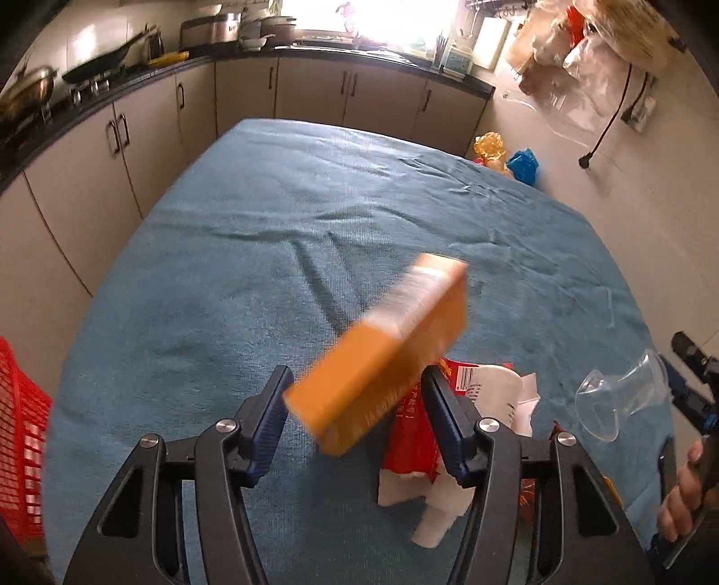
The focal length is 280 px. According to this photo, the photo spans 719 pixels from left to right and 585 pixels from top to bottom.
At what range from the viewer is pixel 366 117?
46.84 inches

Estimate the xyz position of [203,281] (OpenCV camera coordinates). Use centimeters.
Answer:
(-10.5, -1.2, 16.7)

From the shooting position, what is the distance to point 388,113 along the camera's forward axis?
1.165 metres

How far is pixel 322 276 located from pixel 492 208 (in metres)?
0.253

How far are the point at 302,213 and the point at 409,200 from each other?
117 millimetres

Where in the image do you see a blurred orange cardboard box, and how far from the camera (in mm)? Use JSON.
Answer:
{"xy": [382, 356], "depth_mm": 92}

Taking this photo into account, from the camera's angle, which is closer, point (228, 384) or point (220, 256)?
point (228, 384)

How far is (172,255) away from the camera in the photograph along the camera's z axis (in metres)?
0.173

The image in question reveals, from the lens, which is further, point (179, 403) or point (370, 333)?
point (179, 403)

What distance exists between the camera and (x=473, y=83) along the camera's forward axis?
1.103m

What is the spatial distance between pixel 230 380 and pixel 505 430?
133mm

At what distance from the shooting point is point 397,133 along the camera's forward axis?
1250 millimetres

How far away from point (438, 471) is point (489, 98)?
157.6 cm

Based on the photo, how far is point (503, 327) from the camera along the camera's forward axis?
0.198m

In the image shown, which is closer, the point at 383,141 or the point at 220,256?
the point at 220,256

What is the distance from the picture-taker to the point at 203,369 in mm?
134

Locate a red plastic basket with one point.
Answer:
(20, 431)

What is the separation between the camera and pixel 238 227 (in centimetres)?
20.3

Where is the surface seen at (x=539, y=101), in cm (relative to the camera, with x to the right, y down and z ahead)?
(68.6, -74.0, 66.0)
